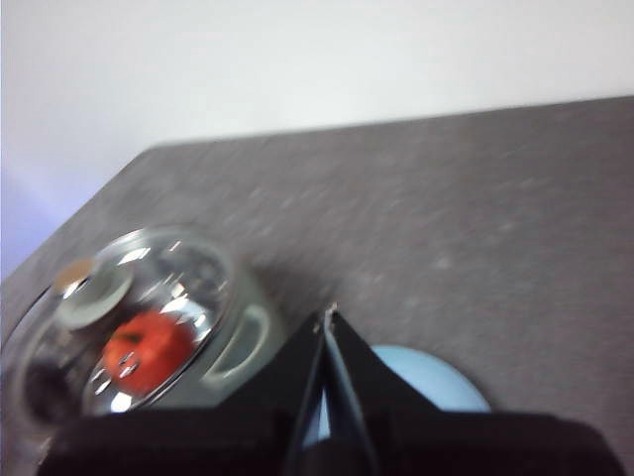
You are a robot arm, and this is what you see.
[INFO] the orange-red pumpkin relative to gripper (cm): left by 15.8, down by 17.2 and forward by 22.6
